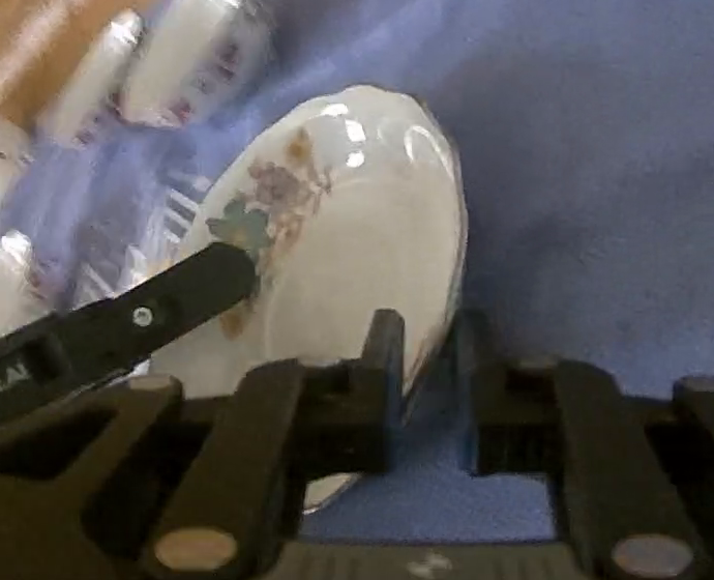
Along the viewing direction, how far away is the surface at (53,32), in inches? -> 26.0 inches
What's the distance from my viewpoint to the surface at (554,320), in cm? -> 17.8 centimetres
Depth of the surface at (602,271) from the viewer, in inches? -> 6.9 inches
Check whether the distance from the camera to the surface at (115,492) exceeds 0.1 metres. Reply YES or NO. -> NO
